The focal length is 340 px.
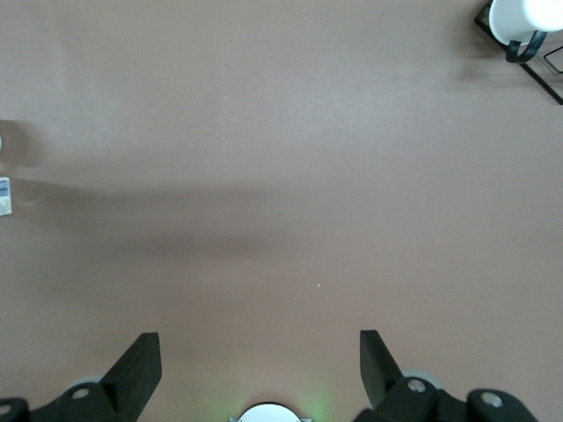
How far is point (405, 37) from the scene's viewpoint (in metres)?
0.58

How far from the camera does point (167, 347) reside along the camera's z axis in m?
0.72

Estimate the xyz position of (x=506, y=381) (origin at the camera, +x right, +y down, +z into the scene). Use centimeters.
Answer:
(47.7, 36.2, 72.2)

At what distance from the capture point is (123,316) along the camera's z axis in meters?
0.70

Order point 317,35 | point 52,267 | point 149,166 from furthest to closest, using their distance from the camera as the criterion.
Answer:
point 52,267
point 149,166
point 317,35

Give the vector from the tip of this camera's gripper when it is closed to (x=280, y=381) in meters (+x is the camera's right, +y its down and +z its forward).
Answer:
(0.003, 0.305, 0.568)

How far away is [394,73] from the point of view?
0.59 metres

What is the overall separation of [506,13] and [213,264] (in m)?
0.63

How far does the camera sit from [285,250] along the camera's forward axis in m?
0.67

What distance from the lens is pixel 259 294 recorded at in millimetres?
688

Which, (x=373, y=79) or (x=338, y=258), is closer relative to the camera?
(x=373, y=79)

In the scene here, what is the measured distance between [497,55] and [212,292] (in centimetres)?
68.0

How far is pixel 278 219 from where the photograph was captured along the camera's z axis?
2.145 ft

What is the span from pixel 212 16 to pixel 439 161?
1.565ft

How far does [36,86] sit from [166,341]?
54.9 centimetres

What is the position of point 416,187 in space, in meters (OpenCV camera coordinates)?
(0.249, -0.046, 0.636)

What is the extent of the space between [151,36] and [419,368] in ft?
2.73

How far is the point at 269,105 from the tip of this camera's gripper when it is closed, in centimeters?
51.1

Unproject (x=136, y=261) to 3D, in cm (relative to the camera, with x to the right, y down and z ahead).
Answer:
(-29.3, 9.8, 67.8)

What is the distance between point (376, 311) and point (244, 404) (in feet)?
1.18

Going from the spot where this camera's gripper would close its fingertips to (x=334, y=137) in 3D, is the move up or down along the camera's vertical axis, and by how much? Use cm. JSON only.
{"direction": "up", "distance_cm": 19.6}

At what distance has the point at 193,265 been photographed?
0.68 m

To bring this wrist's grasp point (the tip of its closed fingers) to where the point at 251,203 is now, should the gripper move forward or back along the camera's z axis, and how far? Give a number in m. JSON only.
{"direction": "forward", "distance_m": 0.484}

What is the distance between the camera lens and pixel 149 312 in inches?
27.61

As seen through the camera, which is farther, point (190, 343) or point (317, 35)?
point (190, 343)

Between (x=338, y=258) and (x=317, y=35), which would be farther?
(x=338, y=258)

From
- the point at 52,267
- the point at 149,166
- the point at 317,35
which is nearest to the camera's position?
the point at 317,35
